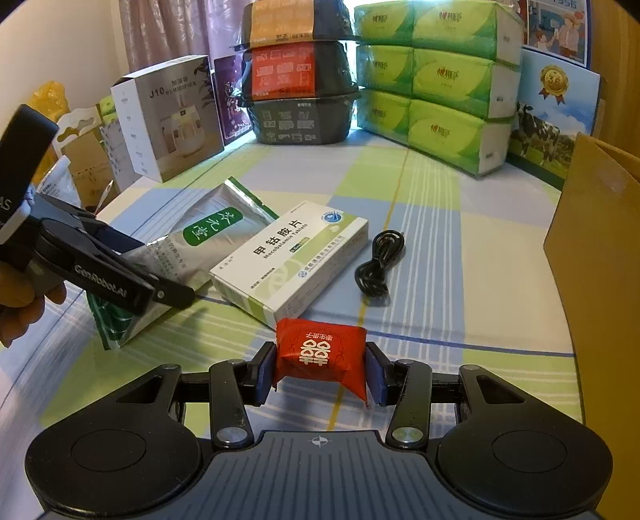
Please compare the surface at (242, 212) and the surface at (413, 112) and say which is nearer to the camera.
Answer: surface at (242, 212)
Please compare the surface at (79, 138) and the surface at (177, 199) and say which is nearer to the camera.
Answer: surface at (177, 199)
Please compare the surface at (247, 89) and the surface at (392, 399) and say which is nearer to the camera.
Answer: surface at (392, 399)
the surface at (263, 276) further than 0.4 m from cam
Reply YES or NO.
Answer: NO
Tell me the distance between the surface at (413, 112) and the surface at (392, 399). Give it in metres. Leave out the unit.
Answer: 0.430
